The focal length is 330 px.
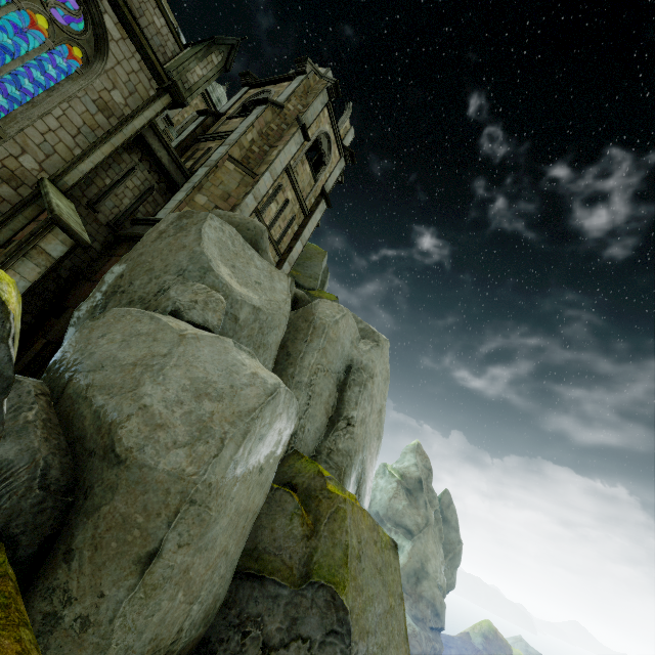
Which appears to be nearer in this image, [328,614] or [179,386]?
[179,386]

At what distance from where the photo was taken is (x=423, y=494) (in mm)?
54375

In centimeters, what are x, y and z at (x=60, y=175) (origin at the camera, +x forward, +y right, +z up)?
(1006, -819, 467)

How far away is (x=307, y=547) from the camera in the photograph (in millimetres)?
7578

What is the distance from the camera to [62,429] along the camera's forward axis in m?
5.29

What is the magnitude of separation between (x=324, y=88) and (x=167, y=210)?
504 inches

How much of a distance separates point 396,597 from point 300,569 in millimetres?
3232

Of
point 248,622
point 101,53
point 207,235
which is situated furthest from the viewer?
point 101,53

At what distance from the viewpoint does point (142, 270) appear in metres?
8.95

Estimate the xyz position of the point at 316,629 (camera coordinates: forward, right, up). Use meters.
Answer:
(6.68, -0.22, -6.17)

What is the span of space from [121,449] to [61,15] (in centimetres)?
1632

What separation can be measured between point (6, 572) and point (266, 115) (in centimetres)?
1860

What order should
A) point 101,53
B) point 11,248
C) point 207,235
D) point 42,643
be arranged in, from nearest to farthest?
point 42,643 < point 11,248 < point 207,235 < point 101,53

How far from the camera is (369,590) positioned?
7.71 metres

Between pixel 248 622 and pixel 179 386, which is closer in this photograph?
pixel 179 386

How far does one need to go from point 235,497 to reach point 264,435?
3.59 ft

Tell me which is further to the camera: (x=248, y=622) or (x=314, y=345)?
(x=314, y=345)

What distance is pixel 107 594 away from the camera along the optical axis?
419 cm

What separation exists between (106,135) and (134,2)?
7910mm

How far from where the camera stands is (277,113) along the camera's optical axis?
17.2 meters

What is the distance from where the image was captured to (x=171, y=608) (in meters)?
4.68

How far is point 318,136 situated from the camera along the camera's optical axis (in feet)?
64.4

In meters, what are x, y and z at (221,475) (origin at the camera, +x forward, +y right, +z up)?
(4.96, -1.60, -2.24)
